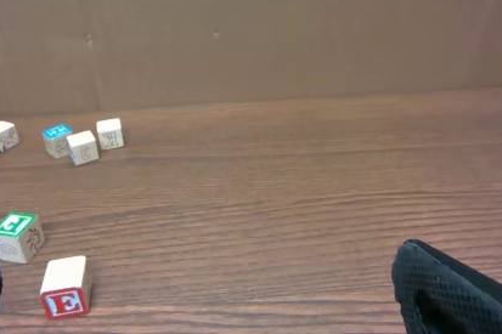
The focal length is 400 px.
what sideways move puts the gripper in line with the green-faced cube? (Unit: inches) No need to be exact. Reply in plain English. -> In the left-right direction, the green-faced cube is displaced from the claw by 6 inches to the left.
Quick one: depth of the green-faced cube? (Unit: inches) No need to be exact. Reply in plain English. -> The distance from the camera to the green-faced cube is 13 inches.
